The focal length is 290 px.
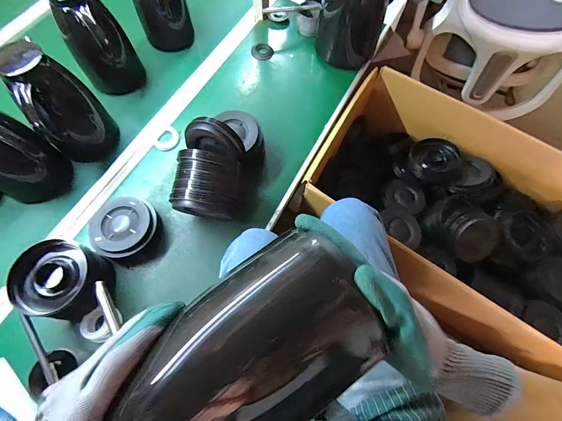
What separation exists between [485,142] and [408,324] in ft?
2.523

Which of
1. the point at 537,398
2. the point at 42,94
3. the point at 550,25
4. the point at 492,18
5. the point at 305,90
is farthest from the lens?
the point at 492,18

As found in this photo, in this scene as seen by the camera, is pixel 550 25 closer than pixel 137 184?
No

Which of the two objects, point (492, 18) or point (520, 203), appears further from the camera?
point (492, 18)

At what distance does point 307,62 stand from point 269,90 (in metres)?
0.133

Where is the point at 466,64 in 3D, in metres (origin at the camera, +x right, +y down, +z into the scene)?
(0.690, -0.545, 1.088)

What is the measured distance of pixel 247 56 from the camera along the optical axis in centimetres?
81.1

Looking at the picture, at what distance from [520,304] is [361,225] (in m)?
0.492

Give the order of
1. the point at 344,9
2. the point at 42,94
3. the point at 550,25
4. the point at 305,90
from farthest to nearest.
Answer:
the point at 550,25 > the point at 305,90 > the point at 344,9 > the point at 42,94

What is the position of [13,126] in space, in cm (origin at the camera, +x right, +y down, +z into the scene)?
(-46.6, -14.6, 51.0)

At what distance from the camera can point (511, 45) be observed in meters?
0.963

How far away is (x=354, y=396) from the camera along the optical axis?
449 millimetres

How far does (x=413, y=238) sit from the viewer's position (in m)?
0.723

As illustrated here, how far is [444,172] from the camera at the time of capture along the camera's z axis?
78.7 centimetres

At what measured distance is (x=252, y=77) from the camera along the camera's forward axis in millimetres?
804

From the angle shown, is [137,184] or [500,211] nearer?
[137,184]

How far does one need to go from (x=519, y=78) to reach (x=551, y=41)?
0.280m

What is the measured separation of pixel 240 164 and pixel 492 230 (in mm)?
591

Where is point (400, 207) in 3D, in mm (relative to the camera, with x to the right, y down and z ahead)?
(305, -7, 747)

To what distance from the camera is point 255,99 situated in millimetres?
779

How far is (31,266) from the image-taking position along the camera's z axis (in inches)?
19.26

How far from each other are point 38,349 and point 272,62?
2.657 feet

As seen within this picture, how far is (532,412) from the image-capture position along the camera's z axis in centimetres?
22.7
